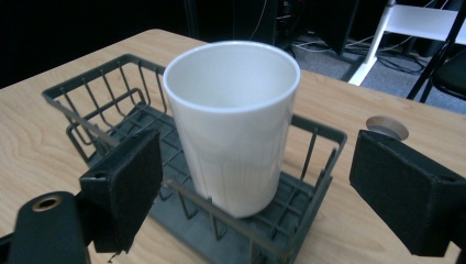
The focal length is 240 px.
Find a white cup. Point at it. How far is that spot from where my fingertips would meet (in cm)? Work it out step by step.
Where the fingertips would meet: at (251, 150), depth ~ 11.2 cm
White cup: at (232, 79), depth ~ 16.3 cm
Ahead = object depth - fingertip depth = 16.3 - 11.2 = 5.1 cm
Right of the fingertips ~ -0.9 cm
Down from the fingertips ~ -4.4 cm
Straight-line distance = sqrt(ahead**2 + right**2 + down**2) = sqrt(5.1**2 + (-0.9)**2 + (-4.4)**2) = 6.8 cm
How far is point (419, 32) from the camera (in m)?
1.301
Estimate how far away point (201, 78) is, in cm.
15.5
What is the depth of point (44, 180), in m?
0.259
